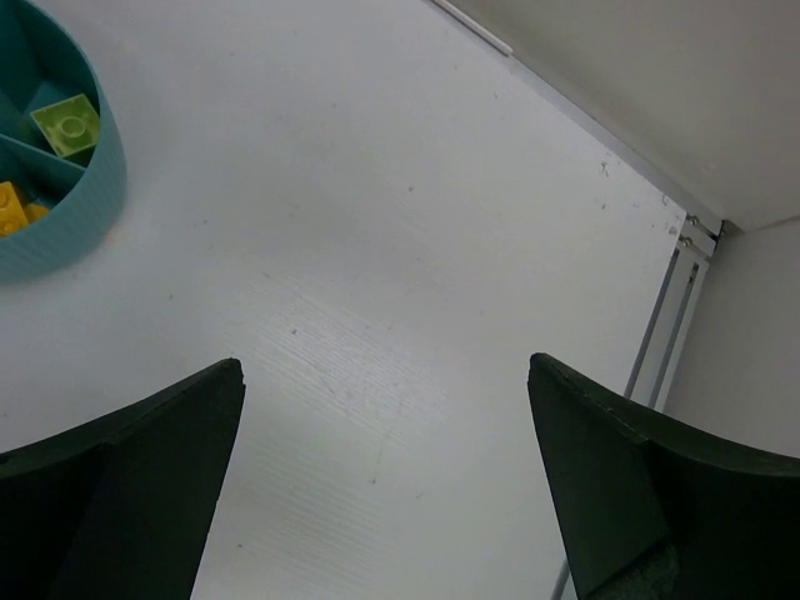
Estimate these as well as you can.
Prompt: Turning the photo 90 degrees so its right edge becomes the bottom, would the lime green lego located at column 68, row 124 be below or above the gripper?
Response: above

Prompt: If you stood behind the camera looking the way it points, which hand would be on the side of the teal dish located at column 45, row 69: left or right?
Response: left

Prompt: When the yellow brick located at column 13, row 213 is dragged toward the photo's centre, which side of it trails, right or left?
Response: left

